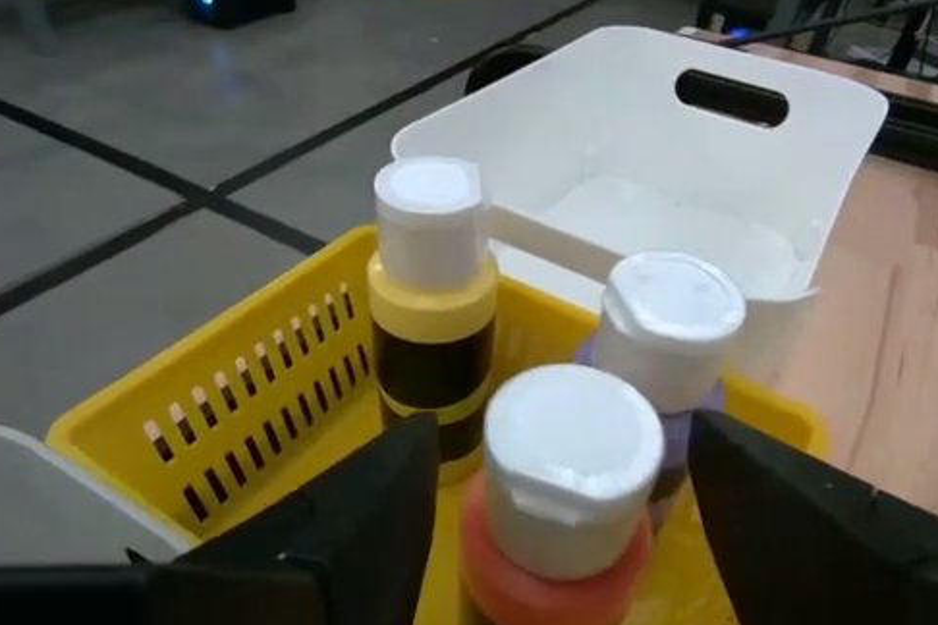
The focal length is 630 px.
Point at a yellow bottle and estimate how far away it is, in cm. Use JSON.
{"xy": [433, 276], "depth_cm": 14.6}
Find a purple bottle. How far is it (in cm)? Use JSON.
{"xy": [674, 301], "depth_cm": 11.7}
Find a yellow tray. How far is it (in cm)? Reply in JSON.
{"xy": [275, 359], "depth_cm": 18.6}
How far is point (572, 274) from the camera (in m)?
0.175
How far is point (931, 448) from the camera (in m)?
0.229
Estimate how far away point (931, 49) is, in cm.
273.8
